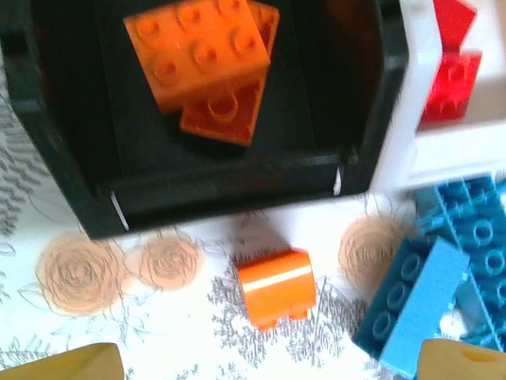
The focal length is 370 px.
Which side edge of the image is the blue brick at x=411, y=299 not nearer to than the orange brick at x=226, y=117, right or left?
left
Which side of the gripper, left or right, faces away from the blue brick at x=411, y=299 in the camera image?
left
